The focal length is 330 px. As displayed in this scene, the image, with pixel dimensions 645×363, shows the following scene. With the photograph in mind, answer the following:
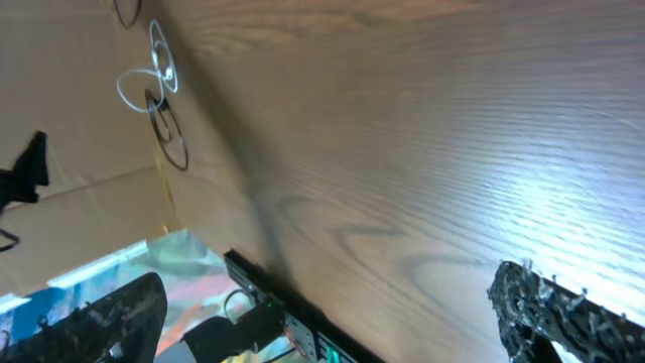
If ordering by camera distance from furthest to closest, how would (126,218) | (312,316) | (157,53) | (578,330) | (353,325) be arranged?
(126,218)
(157,53)
(312,316)
(353,325)
(578,330)

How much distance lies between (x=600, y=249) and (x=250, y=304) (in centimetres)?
54.6

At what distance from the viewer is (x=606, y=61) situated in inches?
6.41

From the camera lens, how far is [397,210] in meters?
0.303

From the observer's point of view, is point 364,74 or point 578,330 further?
point 364,74

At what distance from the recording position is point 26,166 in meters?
0.476

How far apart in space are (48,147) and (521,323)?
3.132 feet

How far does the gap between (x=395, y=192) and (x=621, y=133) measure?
16.0cm

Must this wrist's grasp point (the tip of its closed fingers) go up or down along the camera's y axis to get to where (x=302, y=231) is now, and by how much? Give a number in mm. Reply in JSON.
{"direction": "down", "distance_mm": 35}

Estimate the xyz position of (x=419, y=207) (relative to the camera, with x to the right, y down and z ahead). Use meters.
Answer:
(0.087, 0.024, 0.282)

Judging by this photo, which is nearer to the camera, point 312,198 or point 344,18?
point 344,18

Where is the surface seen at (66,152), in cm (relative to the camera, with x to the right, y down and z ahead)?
(-60.2, -6.4, 76.9)

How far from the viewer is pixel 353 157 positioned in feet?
1.065

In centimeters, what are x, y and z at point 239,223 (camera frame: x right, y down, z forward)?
(-15.0, 8.2, 61.5)

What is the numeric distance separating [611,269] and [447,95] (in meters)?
0.144

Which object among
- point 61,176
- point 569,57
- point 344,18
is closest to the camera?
point 569,57

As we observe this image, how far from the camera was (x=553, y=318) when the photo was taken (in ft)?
0.225

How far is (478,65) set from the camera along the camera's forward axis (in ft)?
0.685

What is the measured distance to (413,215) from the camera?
290 millimetres

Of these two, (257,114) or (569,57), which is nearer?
(569,57)

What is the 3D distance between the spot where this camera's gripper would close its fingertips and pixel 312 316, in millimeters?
437

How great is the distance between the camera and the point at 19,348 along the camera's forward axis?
60mm

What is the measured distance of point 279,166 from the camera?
17.09 inches

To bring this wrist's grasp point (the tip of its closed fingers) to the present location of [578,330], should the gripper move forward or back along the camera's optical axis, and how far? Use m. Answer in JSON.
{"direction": "back", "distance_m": 0.031}

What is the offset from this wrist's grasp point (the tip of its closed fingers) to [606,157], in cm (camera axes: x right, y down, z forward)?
(15.6, -4.7, 8.0)

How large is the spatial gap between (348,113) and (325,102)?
0.106ft

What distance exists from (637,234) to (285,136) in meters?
0.321
